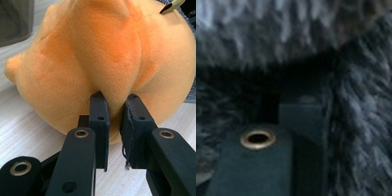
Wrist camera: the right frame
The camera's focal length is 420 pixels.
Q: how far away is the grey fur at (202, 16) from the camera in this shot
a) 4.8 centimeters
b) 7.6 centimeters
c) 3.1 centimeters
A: b)
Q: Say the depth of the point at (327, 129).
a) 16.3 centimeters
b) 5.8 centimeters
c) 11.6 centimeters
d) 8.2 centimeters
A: d)
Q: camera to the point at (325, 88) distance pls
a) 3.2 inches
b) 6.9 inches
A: a)
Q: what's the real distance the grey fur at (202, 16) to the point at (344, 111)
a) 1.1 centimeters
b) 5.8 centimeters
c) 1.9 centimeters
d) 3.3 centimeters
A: d)
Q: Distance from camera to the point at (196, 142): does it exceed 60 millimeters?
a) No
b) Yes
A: b)
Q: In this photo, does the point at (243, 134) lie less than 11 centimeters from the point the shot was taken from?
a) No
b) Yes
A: b)
